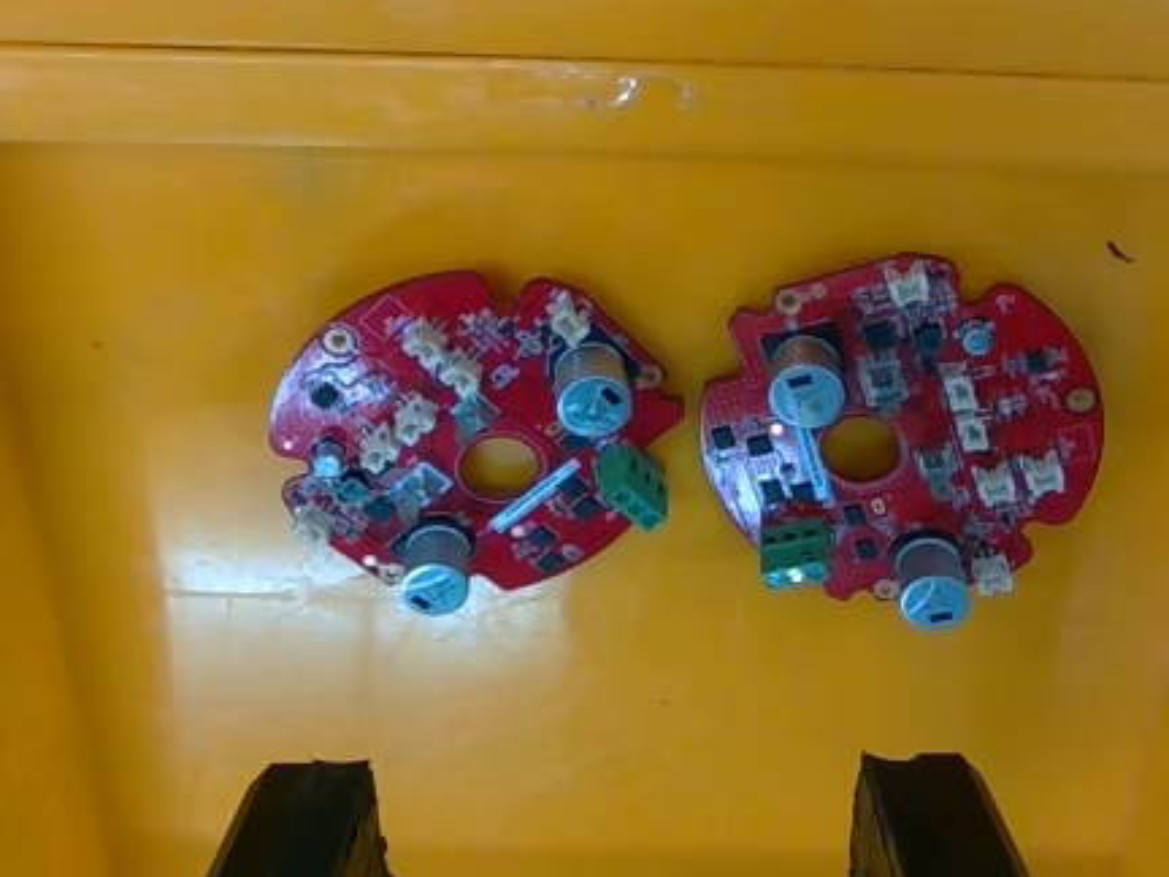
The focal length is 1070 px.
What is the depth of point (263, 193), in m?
0.235
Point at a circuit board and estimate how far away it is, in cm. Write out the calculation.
Position in the image: (986, 420)
Edges: (702, 426), (1102, 426)
Size in the image = 1102 - 702 = 400 px
Real size ≈ 9.2 cm
Depth = focal length * real size / size in the image = 1070 * 9.2 / 400 = 24.6 cm
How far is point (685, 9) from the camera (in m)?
0.158
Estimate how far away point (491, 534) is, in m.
0.262
